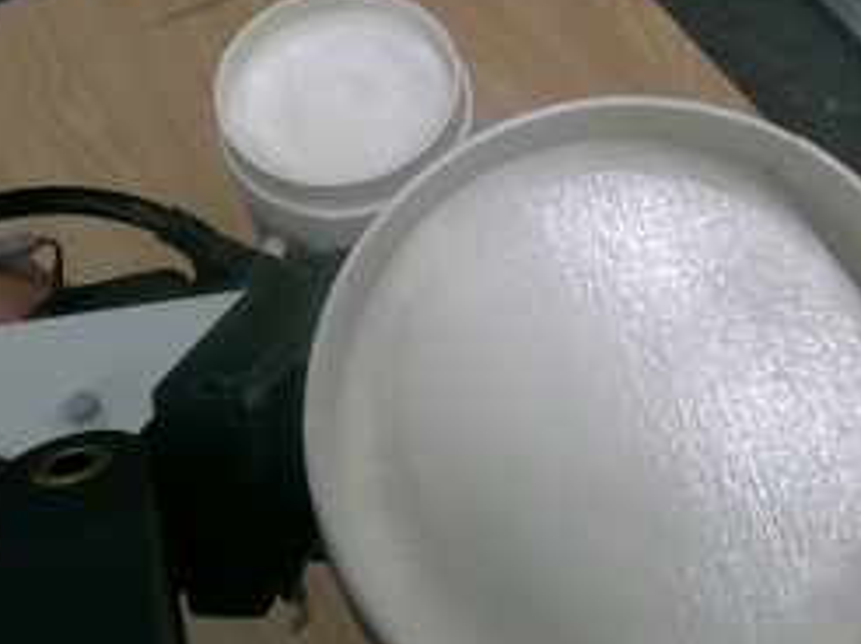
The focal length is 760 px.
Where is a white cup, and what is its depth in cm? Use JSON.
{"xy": [341, 78], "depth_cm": 18.3}
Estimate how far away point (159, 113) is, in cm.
46.3
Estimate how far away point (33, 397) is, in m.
0.125
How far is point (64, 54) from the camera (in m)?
0.478
